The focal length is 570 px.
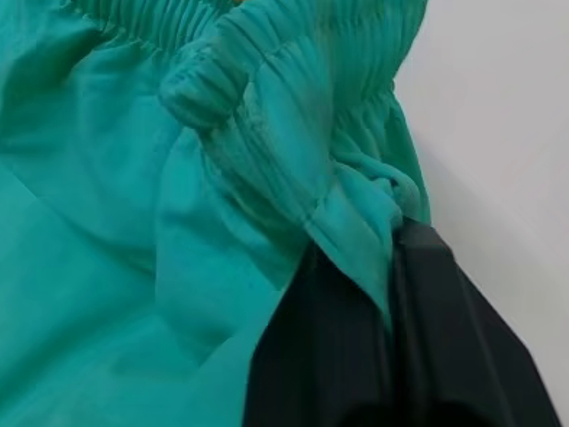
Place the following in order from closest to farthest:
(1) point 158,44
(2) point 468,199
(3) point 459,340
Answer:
(3) point 459,340 < (1) point 158,44 < (2) point 468,199

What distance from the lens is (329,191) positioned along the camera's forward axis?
0.230 feet

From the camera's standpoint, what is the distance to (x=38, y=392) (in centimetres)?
17.7

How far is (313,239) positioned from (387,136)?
48mm

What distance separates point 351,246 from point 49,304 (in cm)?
14.1

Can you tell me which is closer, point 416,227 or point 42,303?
point 416,227

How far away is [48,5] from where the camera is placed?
5.56 inches

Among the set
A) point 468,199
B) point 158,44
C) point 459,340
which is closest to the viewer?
point 459,340

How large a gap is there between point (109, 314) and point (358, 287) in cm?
12.8

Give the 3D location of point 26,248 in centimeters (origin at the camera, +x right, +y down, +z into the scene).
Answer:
(-8.4, 1.1, 19.2)

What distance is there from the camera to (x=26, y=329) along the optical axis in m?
0.181

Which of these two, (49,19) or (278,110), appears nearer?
(278,110)

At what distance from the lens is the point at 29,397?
17.7 cm

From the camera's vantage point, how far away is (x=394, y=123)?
0.374 ft

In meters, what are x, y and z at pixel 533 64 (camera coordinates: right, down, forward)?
(0.111, -0.066, 0.247)

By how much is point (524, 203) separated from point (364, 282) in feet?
0.589

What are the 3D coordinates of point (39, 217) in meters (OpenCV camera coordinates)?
(-0.081, 0.001, 0.194)

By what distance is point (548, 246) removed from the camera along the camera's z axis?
0.715 ft

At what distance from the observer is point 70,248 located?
18.5 cm

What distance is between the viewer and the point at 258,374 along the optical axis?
0.207 ft

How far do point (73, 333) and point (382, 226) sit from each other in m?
0.135

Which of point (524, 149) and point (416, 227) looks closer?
point (416, 227)
